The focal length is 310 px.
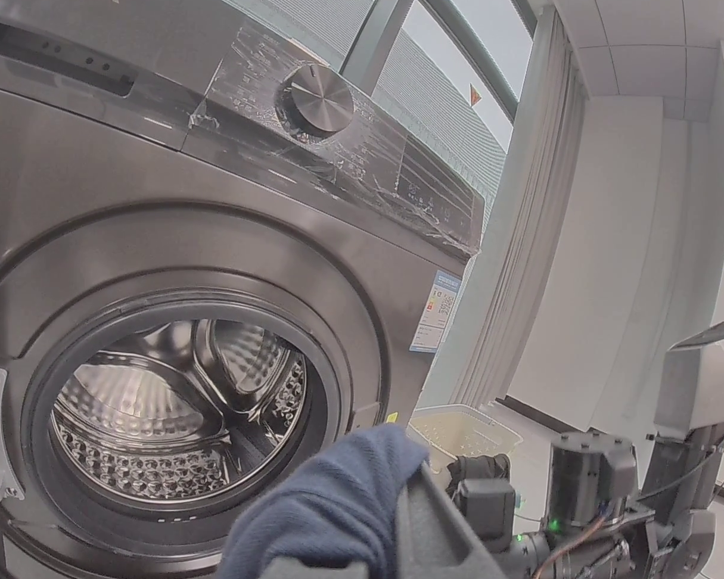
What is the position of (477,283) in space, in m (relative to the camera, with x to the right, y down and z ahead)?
(0.615, -0.029, 1.598)

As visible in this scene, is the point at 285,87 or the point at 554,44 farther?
the point at 554,44

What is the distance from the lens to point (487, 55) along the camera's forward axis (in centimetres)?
132.4

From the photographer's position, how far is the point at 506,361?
2.045 metres

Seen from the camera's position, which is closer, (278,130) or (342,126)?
(278,130)

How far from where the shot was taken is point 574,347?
1.990m

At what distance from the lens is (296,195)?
243 millimetres

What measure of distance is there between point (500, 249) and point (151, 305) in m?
1.626

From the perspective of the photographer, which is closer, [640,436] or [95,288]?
[95,288]

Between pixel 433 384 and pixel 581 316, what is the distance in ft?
4.346

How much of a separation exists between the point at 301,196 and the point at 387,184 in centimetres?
9.0

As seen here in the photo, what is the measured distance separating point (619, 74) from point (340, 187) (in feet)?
9.616

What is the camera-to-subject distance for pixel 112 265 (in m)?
0.180

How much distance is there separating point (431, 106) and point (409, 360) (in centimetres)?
127.1

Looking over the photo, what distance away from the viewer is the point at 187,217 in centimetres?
20.3

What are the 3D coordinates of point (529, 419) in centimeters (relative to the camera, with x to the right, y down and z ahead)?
(129.0, 101.3, 210.9)

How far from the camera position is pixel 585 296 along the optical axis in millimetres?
1990

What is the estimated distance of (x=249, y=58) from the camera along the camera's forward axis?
185mm

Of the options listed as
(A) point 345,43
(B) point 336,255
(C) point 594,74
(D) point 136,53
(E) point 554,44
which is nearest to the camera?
(D) point 136,53

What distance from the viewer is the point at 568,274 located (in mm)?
2089

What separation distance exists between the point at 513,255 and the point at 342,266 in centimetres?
160.6

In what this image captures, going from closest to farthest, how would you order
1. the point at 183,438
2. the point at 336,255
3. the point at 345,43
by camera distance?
the point at 336,255 → the point at 183,438 → the point at 345,43

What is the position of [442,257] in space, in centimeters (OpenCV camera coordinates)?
(10.1, -4.1, 38.3)
